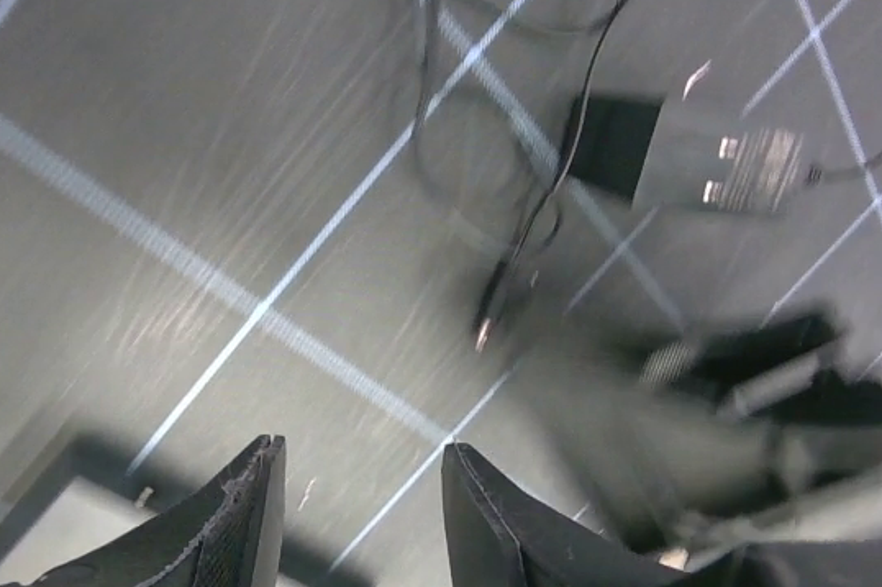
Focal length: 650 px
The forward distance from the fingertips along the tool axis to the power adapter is nine centimetres.
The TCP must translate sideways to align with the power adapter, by nine centimetres to the right.
